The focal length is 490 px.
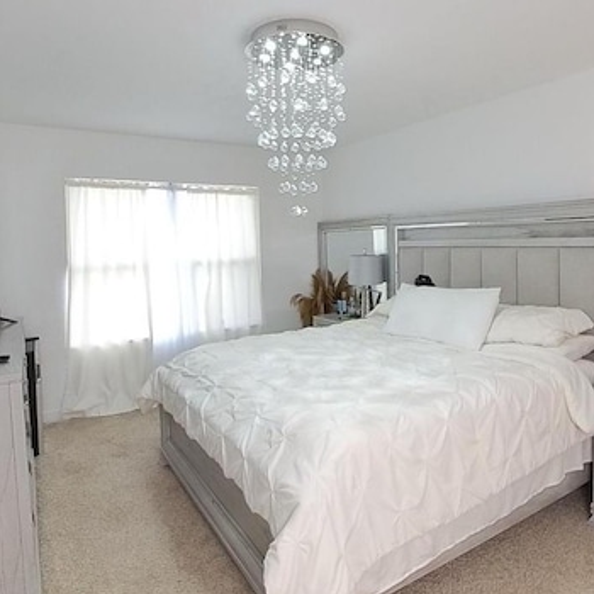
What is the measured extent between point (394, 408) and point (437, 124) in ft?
9.38

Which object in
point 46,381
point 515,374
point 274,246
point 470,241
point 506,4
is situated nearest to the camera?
point 506,4

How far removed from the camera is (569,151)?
3065mm

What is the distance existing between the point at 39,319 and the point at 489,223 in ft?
12.3

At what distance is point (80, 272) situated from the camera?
172 inches

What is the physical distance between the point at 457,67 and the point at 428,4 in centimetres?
90

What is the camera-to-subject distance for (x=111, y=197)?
14.6 ft

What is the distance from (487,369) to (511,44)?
1.74 meters

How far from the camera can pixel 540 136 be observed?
3.22m

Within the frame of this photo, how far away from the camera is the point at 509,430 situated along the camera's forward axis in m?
2.19

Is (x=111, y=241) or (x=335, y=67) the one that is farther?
(x=111, y=241)

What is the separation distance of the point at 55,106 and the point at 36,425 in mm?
2278

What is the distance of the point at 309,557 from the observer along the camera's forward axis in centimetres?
163

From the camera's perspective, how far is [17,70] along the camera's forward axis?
113 inches

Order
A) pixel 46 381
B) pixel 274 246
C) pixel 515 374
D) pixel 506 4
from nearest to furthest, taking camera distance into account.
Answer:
pixel 506 4 → pixel 515 374 → pixel 46 381 → pixel 274 246

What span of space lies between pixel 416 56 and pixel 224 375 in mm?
2083

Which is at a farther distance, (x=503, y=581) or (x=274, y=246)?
(x=274, y=246)

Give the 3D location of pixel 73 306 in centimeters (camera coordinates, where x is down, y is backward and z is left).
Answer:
(5, -439, 191)

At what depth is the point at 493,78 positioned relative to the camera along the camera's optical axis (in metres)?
3.06

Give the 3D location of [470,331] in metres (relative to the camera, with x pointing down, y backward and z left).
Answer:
(0.20, -3.07, -1.11)

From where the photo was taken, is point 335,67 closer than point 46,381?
Yes

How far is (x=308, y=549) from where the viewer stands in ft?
5.34

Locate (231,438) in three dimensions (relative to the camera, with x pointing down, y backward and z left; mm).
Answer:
(575, -2126, 262)
